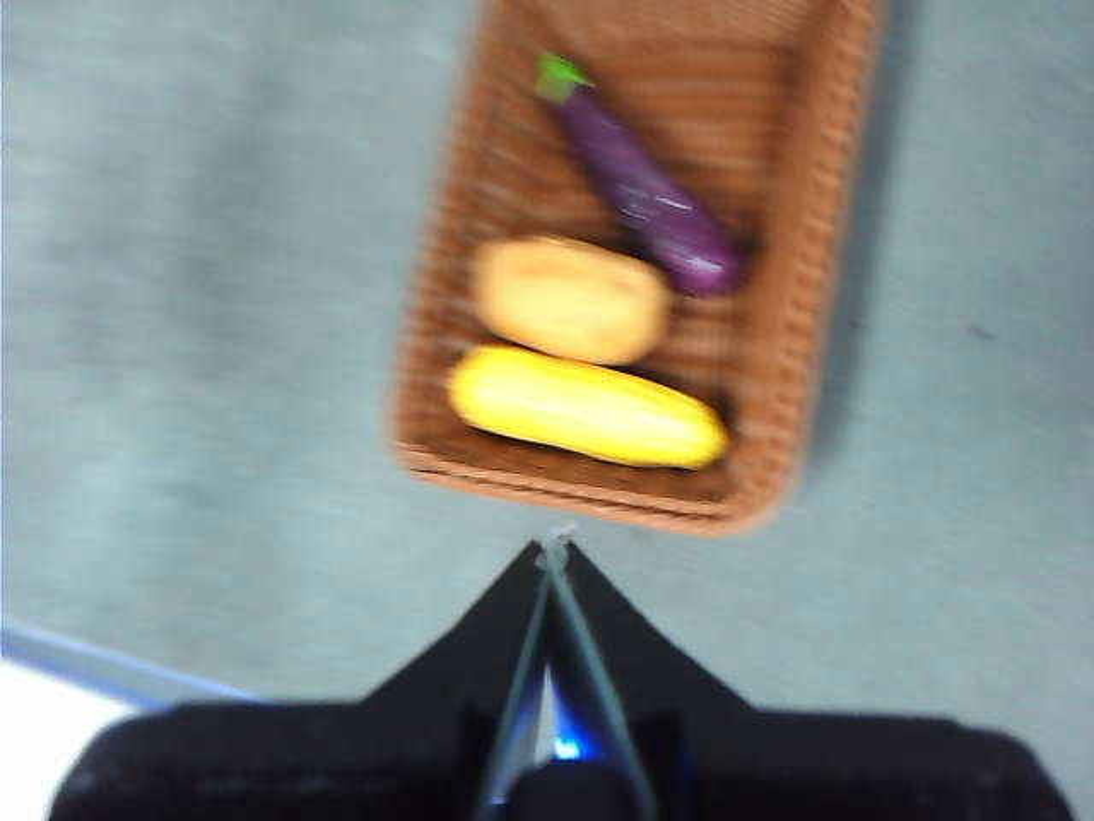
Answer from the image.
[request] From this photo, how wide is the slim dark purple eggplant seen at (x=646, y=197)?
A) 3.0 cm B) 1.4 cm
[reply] A
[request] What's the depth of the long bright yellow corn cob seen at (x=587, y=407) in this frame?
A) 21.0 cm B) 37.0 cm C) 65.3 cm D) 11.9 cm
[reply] B
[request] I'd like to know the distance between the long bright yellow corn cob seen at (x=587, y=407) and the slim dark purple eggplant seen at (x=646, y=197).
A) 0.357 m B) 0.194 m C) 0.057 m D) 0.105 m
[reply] D
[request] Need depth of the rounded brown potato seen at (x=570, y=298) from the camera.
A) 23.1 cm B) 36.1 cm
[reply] B
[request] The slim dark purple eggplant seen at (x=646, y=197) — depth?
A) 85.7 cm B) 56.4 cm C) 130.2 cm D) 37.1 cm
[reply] D
